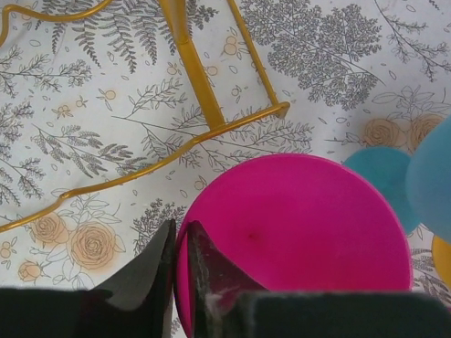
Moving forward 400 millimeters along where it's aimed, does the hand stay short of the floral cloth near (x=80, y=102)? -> no
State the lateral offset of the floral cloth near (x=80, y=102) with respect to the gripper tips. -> Should be 88 millimeters to the left.
